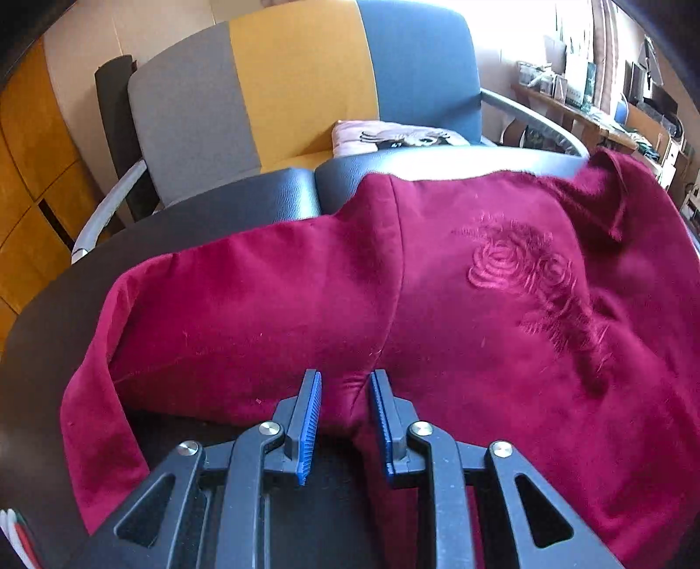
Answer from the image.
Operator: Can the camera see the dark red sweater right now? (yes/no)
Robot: yes
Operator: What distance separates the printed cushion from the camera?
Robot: 0.604 meters
